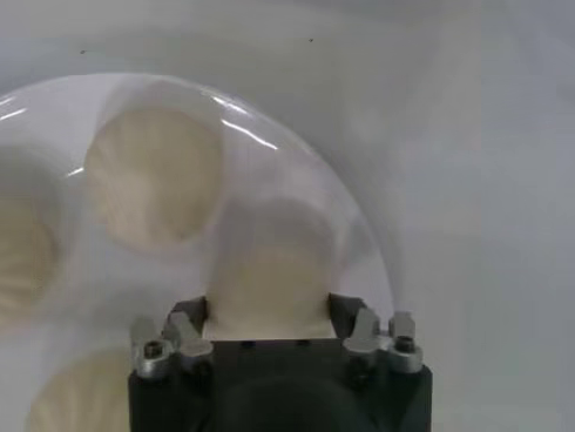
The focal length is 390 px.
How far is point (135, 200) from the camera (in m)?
0.217
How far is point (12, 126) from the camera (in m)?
0.217
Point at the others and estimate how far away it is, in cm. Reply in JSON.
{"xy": [155, 176], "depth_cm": 21.7}
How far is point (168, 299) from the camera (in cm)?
24.2
